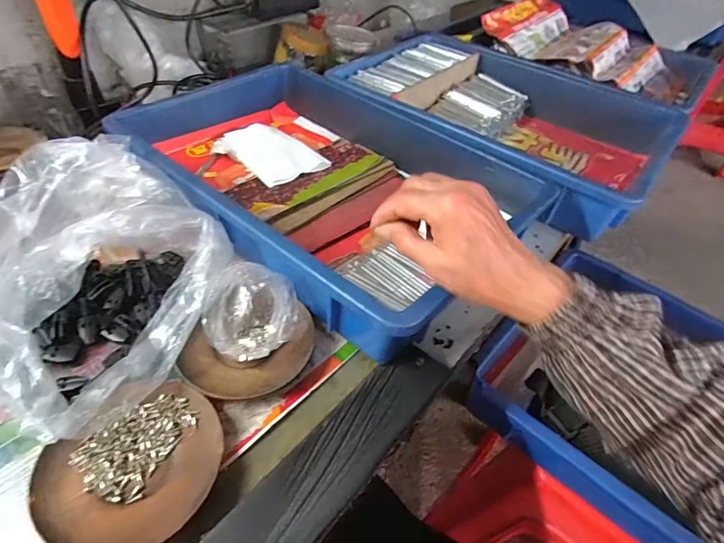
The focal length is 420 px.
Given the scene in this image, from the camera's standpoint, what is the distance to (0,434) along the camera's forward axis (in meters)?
0.295

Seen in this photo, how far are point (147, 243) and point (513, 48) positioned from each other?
685mm

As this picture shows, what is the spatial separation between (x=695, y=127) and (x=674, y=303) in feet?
7.291

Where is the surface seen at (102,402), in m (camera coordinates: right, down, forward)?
(-0.181, 0.090, 0.283)

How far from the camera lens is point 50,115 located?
499 millimetres

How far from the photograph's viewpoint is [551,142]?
0.676 meters

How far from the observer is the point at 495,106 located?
659 millimetres

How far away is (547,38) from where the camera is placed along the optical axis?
807mm

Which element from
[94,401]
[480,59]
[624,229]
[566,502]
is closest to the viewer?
[94,401]

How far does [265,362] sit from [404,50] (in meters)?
0.604

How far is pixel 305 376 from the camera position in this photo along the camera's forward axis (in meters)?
0.349

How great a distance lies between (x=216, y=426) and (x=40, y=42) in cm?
54.6

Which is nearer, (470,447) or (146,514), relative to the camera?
(146,514)

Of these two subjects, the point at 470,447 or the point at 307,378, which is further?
the point at 470,447

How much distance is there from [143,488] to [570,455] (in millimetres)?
355

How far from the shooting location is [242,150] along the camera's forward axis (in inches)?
21.11

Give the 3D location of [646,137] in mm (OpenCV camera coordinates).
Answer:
(415, -197, 648)

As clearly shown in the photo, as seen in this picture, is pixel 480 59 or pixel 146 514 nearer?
pixel 146 514

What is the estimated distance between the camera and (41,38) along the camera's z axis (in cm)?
50.9

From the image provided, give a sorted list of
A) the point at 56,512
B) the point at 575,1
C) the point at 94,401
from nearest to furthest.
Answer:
the point at 56,512
the point at 94,401
the point at 575,1

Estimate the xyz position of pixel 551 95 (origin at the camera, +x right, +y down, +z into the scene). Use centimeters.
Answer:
(31.0, -29.1, 71.8)

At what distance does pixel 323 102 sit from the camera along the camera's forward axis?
596mm

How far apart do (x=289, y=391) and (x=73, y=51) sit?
1.609ft
